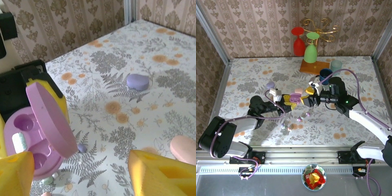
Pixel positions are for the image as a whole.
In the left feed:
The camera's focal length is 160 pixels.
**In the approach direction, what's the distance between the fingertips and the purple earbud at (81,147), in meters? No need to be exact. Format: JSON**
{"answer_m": 0.20}

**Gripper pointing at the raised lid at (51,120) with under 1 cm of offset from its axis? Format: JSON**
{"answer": false}

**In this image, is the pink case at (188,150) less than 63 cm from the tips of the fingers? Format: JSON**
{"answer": true}

